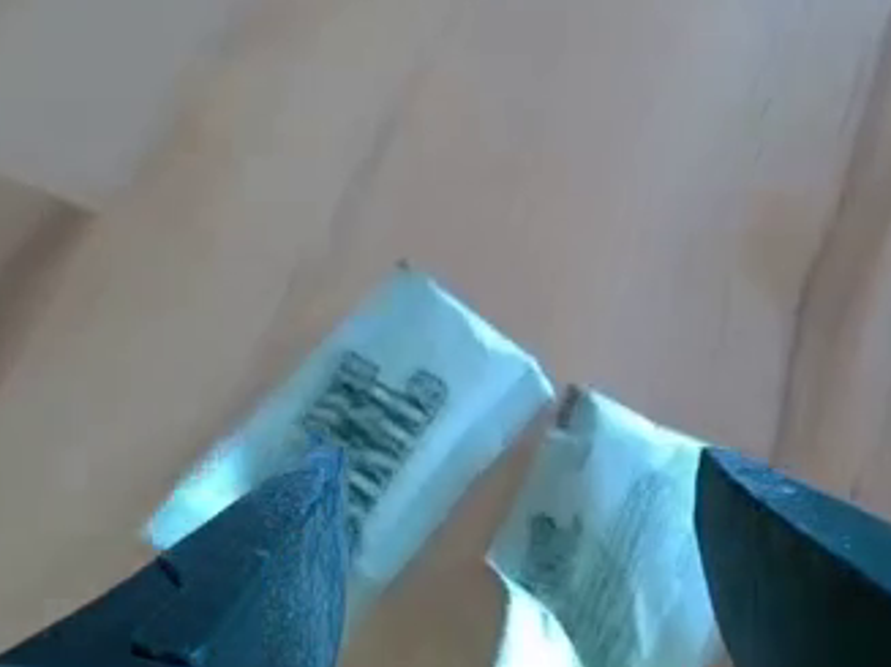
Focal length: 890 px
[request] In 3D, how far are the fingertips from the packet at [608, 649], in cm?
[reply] 3.9
